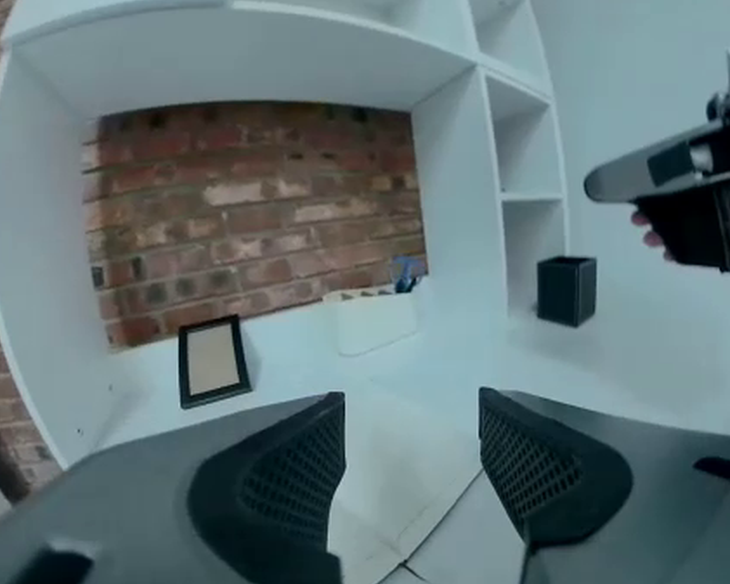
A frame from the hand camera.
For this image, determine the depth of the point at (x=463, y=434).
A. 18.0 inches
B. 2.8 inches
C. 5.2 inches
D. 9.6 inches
D. 9.6 inches
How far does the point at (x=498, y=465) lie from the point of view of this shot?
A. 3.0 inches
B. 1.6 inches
A. 3.0 inches
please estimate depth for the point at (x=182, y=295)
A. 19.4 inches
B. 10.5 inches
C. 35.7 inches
A. 19.4 inches
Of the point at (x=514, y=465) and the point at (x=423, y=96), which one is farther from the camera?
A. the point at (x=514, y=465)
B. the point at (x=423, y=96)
B. the point at (x=423, y=96)
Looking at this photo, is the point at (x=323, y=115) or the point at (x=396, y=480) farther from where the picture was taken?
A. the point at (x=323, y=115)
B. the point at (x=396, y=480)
A. the point at (x=323, y=115)
